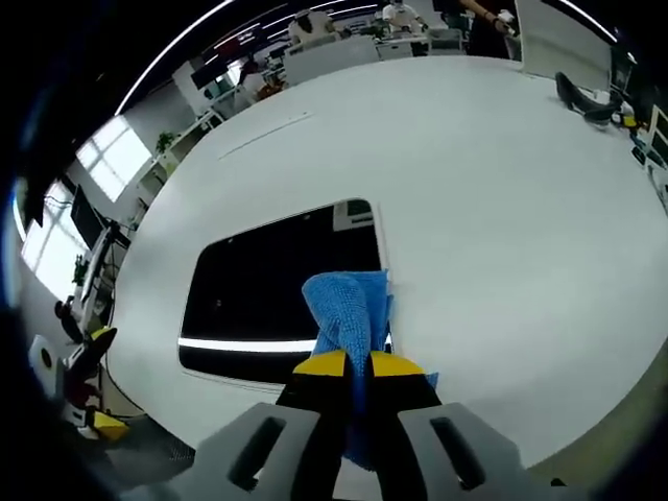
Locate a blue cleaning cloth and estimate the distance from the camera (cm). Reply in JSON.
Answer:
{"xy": [350, 313], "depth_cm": 11.2}

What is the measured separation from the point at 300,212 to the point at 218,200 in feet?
0.63

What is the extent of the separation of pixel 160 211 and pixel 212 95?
3.96m

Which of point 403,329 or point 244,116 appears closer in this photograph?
point 403,329

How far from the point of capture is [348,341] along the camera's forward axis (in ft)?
0.33

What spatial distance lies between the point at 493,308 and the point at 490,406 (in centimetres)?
6.8

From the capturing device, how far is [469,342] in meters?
0.12

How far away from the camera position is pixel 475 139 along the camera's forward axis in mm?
219

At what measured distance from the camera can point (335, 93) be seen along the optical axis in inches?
18.37

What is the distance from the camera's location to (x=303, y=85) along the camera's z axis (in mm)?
696

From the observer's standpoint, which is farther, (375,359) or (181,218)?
(181,218)

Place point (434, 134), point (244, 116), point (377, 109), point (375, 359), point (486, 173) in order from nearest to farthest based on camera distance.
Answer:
point (375, 359) → point (486, 173) → point (434, 134) → point (377, 109) → point (244, 116)

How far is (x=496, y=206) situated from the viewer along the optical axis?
162 mm

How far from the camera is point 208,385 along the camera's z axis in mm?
150

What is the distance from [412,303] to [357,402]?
80 mm

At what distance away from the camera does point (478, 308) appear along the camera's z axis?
127 mm

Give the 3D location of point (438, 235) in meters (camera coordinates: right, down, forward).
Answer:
(0.075, -0.015, 0.165)

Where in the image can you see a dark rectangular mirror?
(273,282)

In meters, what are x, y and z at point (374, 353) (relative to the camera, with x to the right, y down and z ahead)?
(0.014, 0.048, 0.098)
